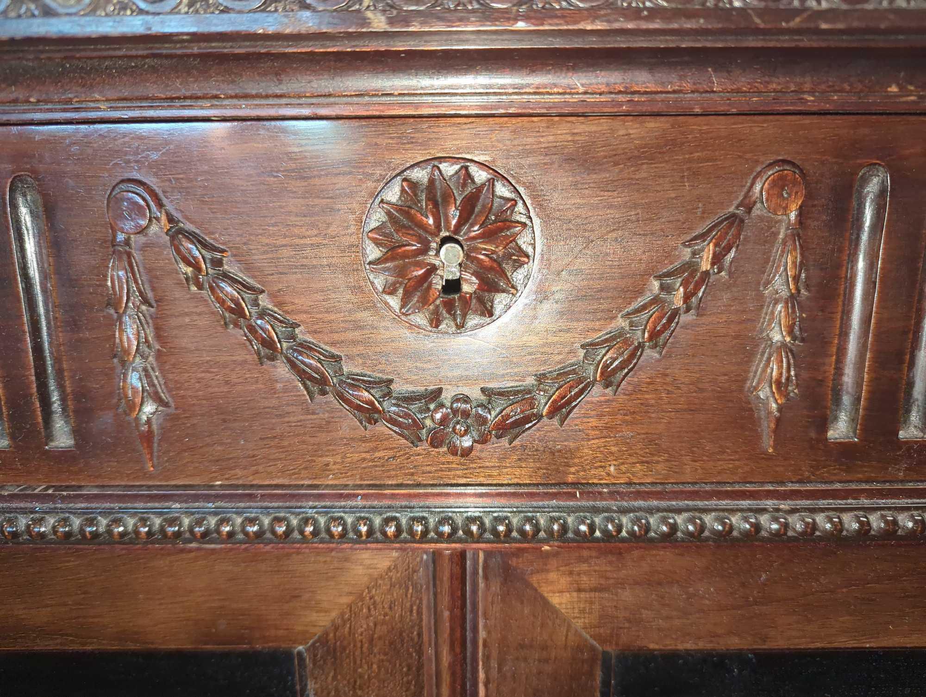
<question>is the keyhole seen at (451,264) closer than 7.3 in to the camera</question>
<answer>No.</answer>
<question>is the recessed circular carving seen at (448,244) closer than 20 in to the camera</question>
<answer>Yes.</answer>
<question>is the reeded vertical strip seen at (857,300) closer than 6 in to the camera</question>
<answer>No.</answer>
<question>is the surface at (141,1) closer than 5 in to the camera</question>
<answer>No.</answer>
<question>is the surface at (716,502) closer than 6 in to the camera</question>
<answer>No.</answer>
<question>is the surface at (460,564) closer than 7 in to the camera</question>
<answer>No.</answer>
